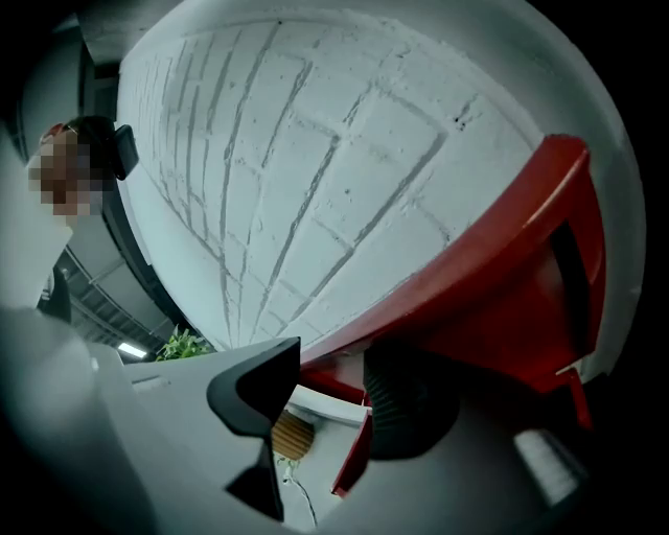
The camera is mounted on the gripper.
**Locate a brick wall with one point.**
(315, 158)

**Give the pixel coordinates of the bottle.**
Not found.

